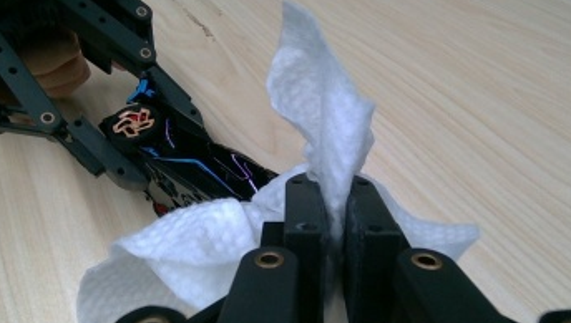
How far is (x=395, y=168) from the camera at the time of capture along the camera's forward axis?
0.215 metres

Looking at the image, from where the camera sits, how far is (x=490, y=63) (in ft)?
0.941

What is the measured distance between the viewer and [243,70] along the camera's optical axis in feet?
0.926

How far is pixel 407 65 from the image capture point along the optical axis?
0.936 ft

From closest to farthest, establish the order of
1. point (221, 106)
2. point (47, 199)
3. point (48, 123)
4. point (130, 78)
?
point (48, 123) < point (47, 199) < point (221, 106) < point (130, 78)

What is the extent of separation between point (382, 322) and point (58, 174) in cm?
21.1

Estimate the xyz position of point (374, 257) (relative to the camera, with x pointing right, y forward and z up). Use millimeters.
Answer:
(18, 72, -20)

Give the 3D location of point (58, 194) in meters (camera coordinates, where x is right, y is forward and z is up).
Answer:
(-0.129, 0.205, -0.019)

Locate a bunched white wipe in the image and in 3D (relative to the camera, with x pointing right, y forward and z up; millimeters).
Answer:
[321,108], at (11, 109, 16)

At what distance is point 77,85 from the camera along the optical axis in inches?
9.04

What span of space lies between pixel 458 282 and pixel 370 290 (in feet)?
0.062

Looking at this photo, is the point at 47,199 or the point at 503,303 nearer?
the point at 503,303

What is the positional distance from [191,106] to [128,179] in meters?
0.045

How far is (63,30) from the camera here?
0.195m

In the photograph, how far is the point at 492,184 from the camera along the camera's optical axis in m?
0.207

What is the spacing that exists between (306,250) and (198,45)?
27.1 cm

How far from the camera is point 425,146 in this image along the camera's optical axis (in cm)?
22.7

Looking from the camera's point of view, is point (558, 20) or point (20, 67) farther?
point (558, 20)
